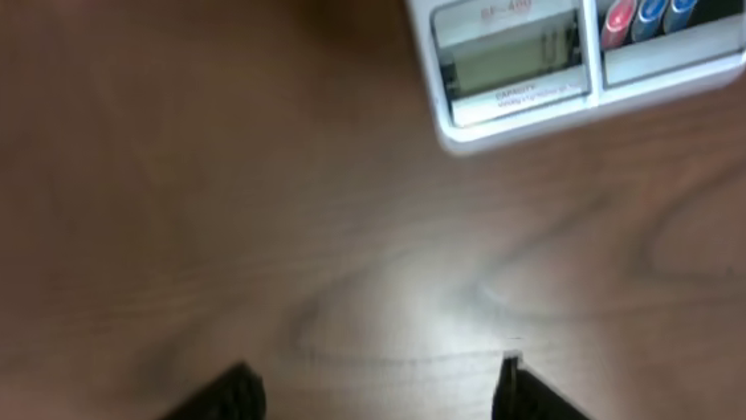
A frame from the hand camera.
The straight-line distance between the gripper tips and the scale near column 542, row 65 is 171 mm.
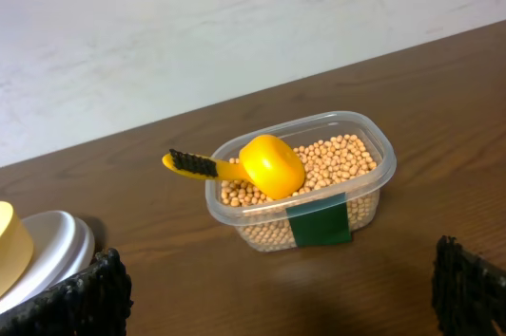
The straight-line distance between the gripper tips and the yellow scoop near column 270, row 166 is 170 mm.
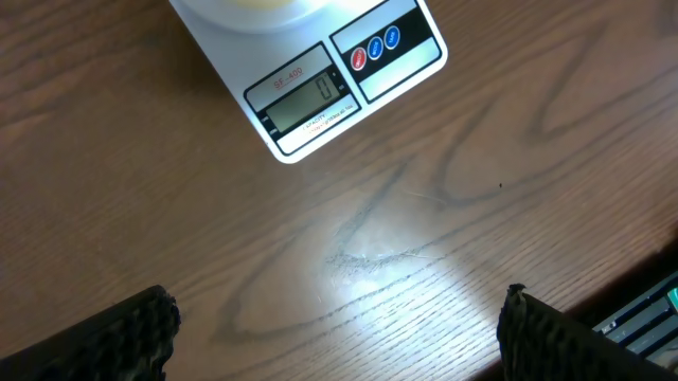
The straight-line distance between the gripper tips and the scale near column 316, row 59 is 195 mm.
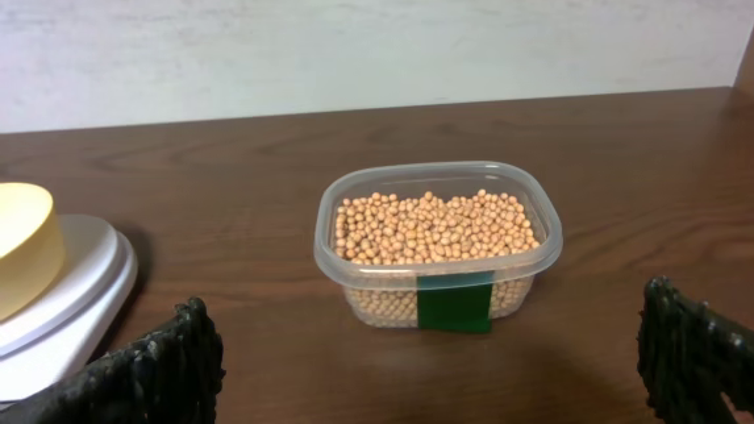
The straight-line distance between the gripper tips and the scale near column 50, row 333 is 298 mm.
